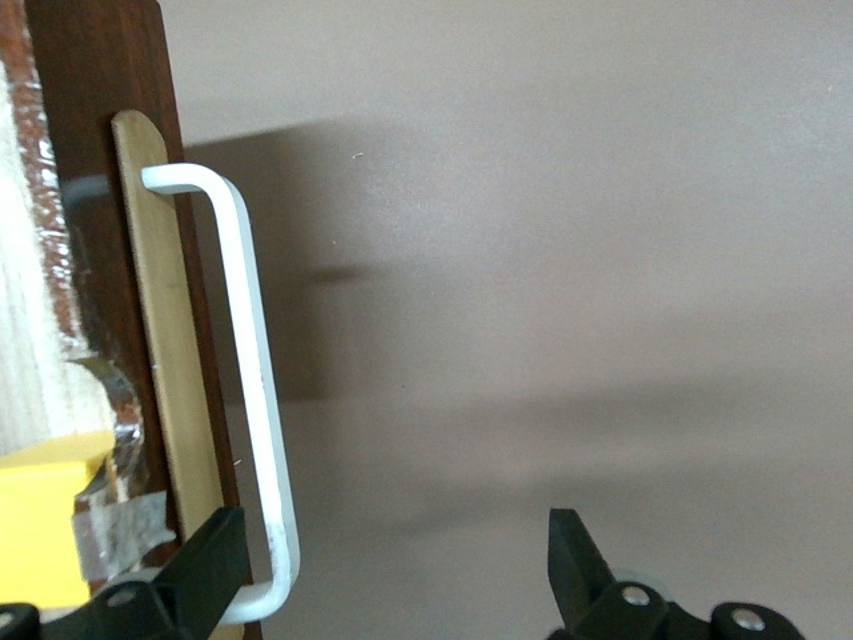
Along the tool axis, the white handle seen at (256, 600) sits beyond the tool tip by 1.8 centimetres.
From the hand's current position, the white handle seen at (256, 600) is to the left.
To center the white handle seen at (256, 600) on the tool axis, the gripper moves 5.3 centimetres left and 3.9 centimetres down.
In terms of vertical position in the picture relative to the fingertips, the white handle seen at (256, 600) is further down.
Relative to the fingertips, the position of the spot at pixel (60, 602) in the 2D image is lower.
